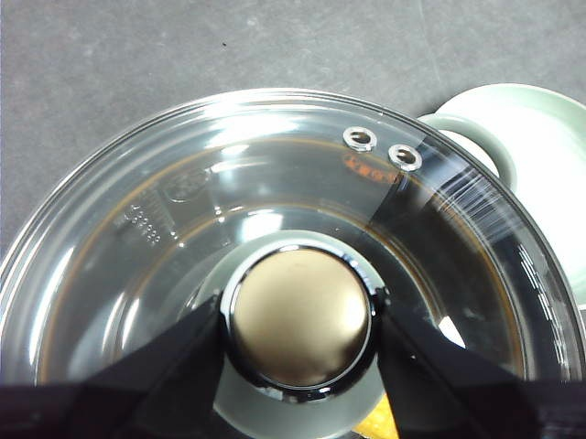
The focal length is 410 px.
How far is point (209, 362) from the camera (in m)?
0.105
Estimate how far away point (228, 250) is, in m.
0.200
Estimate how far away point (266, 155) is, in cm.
19.5
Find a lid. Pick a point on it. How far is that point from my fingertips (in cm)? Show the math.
Where the fingertips would meet: at (299, 303), depth ≈ 13.3 cm
Lid: at (231, 169), depth ≈ 19.4 cm
Forward = object depth - fingertip depth = 19.4 - 13.3 = 6.1 cm
Right of the fingertips ≈ -3.2 cm
Down from the fingertips ≈ -5.0 cm
Straight-line distance = √(forward² + right² + down²) = √(6.1² + (-3.2)² + (-5.0)²) = 8.5 cm
